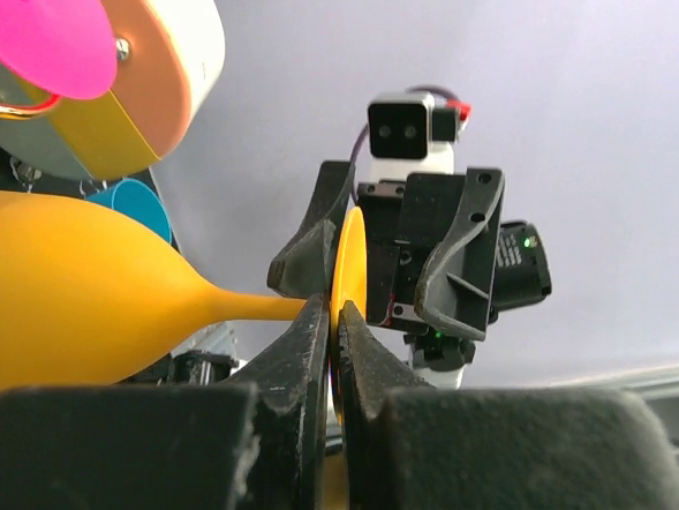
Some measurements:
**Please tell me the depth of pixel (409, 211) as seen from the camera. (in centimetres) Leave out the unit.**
28.2

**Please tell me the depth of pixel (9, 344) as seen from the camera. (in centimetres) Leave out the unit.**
13.8

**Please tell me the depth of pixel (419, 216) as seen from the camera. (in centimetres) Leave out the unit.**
27.9

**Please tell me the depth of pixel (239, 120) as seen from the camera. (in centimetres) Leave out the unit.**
73.8

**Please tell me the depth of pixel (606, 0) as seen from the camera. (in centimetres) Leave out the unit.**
57.6

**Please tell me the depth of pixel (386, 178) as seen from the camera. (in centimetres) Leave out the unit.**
31.6

